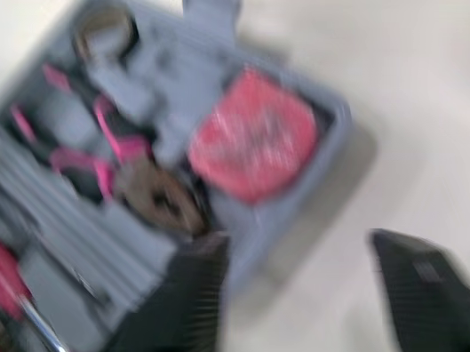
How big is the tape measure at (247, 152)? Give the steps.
Real size ≈ 5.5 cm
Opposite edges: (220, 190), (291, 93)
Size in the image = √((291 - 220)² + (190 - 93)²) = 120 px
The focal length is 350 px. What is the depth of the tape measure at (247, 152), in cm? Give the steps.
Depth = focal length · real size / size in the image = 350 · 5.5 / 120 = 16.0 cm
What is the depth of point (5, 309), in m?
0.182
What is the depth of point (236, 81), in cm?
17.9
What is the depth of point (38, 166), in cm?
19.6
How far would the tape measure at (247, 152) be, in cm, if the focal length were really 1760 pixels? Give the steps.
Depth = focal length · real size / size in the image = 1760 · 5.5 / 120 = 80.7 cm
